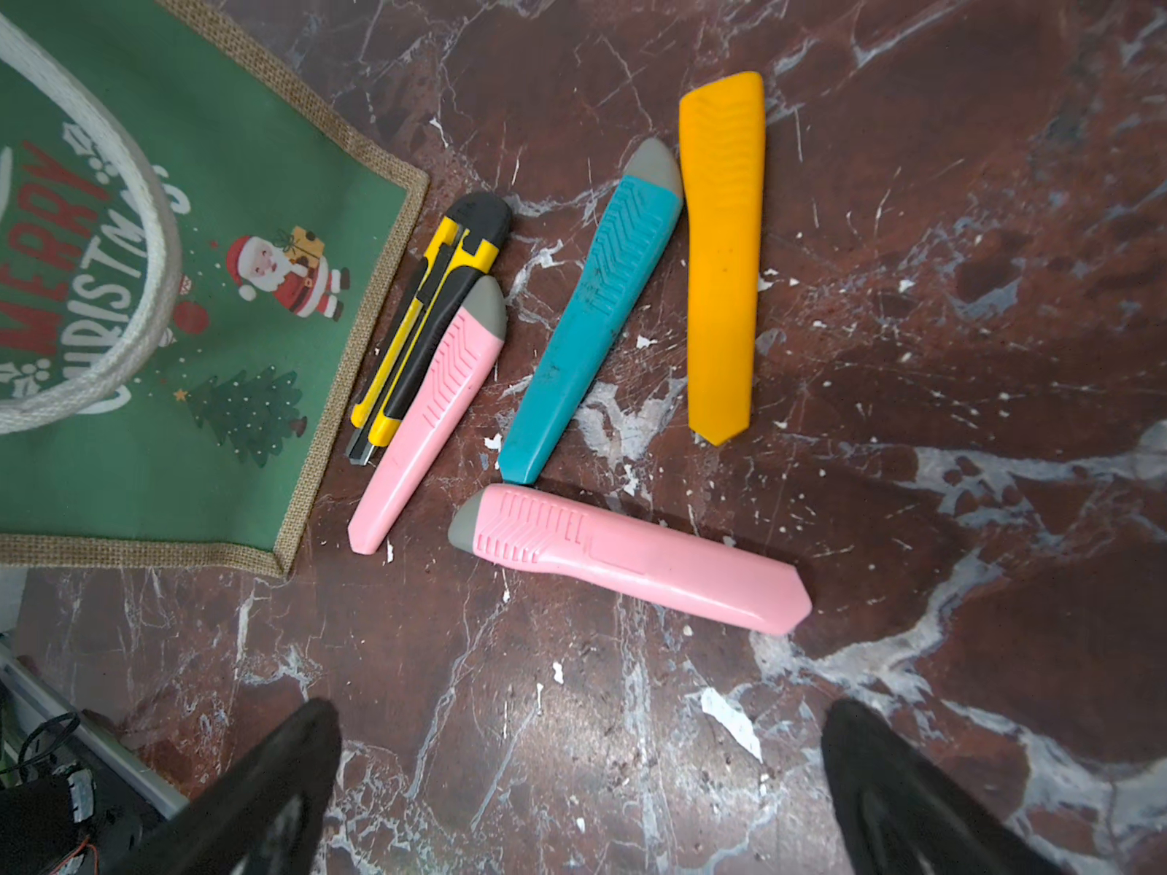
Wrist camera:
Suppose a haze effect is added that grows stronger toward the top of the picture; which of the pink knife @ (635, 561) or the pouch looks hazier?

the pouch

Tap the pouch on its left side, camera view. Does the pouch end up closer or farther, relative to the teal knife @ (591, 310)?

closer

If an object at the centre and the pouch were listed from right to left, would the pouch be listed after or before the centre object?

after

Does moving the pink knife @ (635, 561) a short way to the right in the image take it farther from the yellow-black knife @ (431, 318)?

yes

